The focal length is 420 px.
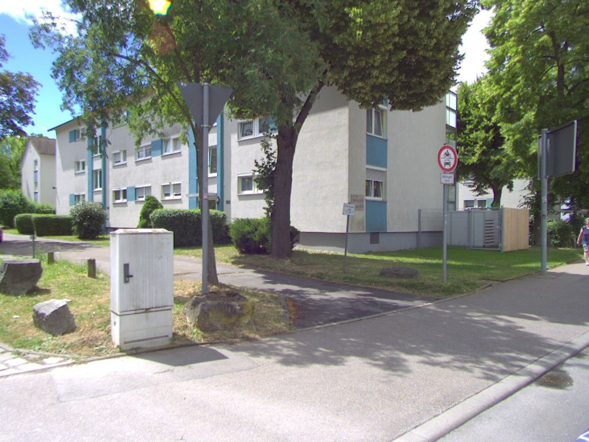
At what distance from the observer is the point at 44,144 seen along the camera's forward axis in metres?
52.5

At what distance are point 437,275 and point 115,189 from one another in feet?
84.1

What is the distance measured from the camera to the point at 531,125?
75.0 ft

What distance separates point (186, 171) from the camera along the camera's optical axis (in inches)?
937

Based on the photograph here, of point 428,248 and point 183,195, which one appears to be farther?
point 183,195

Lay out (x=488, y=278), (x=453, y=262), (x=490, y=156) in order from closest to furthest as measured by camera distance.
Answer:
1. (x=488, y=278)
2. (x=453, y=262)
3. (x=490, y=156)

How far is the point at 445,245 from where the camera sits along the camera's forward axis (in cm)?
2085

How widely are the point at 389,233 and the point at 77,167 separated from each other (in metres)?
27.8

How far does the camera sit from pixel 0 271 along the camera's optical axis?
659cm

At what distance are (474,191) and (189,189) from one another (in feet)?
104

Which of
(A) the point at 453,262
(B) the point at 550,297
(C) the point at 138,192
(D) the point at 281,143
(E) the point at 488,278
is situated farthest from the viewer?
(C) the point at 138,192

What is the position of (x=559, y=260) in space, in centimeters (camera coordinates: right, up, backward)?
(918, -133, -1571)

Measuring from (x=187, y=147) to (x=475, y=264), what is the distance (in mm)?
16264

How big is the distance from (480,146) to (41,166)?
4859 cm

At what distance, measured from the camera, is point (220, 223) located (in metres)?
19.5

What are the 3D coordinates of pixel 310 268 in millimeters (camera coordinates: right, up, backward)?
(422, -1272, -11868)

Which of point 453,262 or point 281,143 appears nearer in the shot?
point 281,143

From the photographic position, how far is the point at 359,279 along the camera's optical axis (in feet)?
34.0

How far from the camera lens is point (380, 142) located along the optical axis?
18.5 metres

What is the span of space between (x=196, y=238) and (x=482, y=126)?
24.0 m

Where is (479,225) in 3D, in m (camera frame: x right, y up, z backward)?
(8.64, -0.22, -20.80)

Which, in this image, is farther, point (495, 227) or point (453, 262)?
point (495, 227)

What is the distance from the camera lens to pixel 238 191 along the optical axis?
68.9 ft
